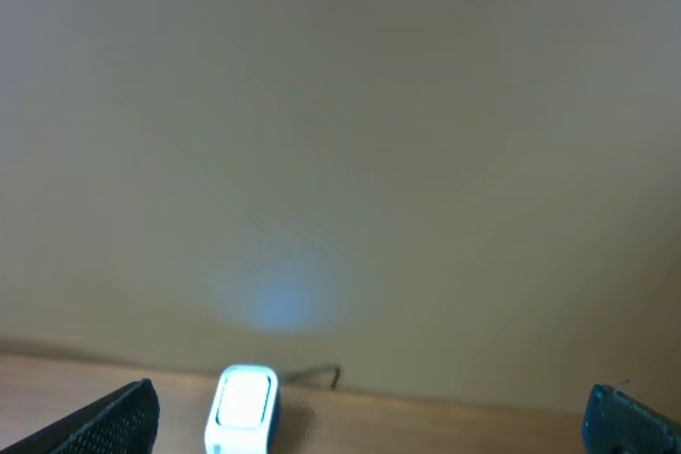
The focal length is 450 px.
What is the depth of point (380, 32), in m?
0.45
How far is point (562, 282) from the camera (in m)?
0.59
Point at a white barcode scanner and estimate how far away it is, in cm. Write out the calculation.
Position in the image: (245, 408)
Opposite edges: (211, 409), (276, 424)
Size in pixels = √((276 − 211)² + (424 − 409)²) = 67 px
Actual size ≈ 9.8 cm
Depth = focal length × actual size / size in pixels = 450 × 9.8 / 67 = 65.8 cm
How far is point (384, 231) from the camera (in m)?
0.58
